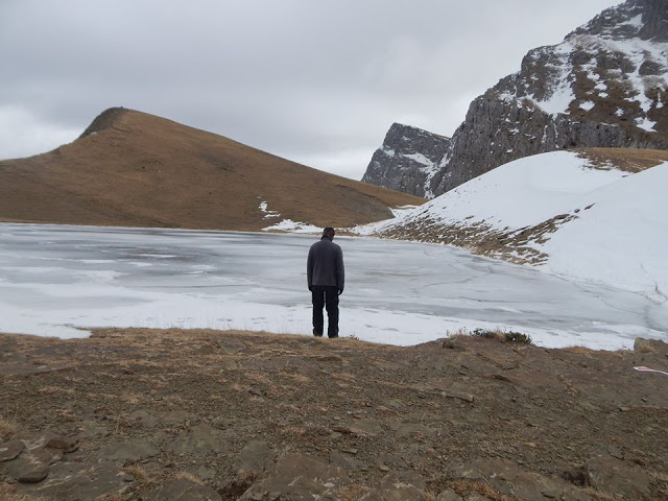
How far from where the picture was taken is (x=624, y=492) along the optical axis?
321cm

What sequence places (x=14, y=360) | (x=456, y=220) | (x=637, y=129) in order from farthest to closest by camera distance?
(x=637, y=129)
(x=456, y=220)
(x=14, y=360)

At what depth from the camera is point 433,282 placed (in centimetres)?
1458

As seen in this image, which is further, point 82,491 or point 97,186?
point 97,186

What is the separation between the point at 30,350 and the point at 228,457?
11.7ft

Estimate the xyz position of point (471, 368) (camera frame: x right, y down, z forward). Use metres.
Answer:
(1.77, 1.52, 5.77)

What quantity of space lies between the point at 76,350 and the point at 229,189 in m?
59.4

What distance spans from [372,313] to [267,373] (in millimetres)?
4950

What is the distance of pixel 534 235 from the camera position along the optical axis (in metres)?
23.1

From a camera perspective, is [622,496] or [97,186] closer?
[622,496]

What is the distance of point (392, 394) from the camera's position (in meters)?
4.74

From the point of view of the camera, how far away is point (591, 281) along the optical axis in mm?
15664

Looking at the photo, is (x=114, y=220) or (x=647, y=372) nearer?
(x=647, y=372)

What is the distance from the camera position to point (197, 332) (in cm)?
692

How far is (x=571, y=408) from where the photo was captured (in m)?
4.71

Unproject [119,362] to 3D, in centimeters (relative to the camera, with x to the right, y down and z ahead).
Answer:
(-238, 124, 497)

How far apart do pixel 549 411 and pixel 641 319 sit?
728cm

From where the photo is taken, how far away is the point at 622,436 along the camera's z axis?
4148mm

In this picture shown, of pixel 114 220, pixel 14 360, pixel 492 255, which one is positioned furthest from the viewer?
pixel 114 220

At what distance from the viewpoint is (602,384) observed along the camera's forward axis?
5.48m

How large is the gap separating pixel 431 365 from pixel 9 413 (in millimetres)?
4456

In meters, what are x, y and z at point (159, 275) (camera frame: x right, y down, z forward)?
(-5.35, 0.75, 13.73)

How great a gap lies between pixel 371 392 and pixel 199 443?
193cm
